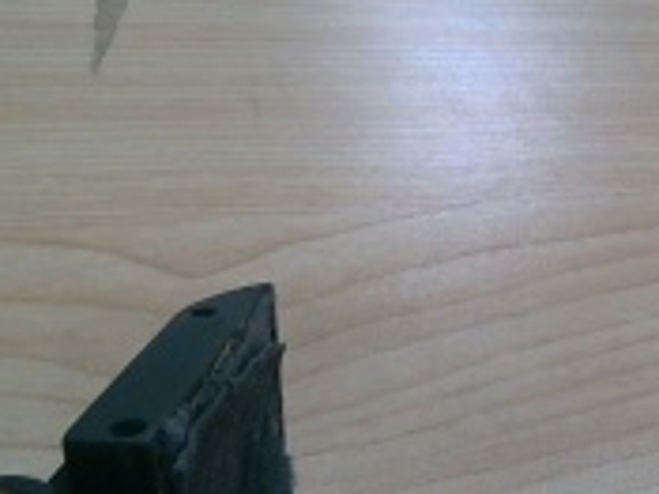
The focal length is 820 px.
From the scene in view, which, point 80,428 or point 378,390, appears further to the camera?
point 378,390

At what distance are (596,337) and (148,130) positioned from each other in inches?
4.09

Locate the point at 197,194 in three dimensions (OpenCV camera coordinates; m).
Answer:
(-0.025, -0.010, 0.172)

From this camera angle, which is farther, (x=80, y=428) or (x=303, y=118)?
(x=303, y=118)

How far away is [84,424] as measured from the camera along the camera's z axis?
70 mm

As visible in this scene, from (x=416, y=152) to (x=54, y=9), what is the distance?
0.098 meters

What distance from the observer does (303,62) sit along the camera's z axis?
20.6 cm

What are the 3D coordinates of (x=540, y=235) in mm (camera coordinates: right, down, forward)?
(43, -2, 165)

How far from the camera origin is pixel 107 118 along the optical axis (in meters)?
0.188

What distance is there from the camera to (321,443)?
5.16 inches

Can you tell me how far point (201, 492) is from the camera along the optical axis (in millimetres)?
73

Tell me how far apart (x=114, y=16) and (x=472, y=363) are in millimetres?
130

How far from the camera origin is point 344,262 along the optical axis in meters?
0.159

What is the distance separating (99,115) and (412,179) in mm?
68

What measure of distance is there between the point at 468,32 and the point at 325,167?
0.067 meters

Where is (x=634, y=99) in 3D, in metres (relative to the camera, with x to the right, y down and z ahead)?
(0.076, -0.037, 0.199)

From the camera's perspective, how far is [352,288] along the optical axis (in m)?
0.154

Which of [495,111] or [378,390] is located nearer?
[378,390]

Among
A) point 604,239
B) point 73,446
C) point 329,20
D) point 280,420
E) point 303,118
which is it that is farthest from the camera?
point 329,20

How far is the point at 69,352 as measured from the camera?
144 mm

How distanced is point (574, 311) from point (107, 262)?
8.7cm

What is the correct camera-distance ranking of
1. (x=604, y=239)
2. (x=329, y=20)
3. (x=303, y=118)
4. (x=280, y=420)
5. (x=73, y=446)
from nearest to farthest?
(x=73, y=446)
(x=280, y=420)
(x=604, y=239)
(x=303, y=118)
(x=329, y=20)

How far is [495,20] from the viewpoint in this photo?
22.2 centimetres
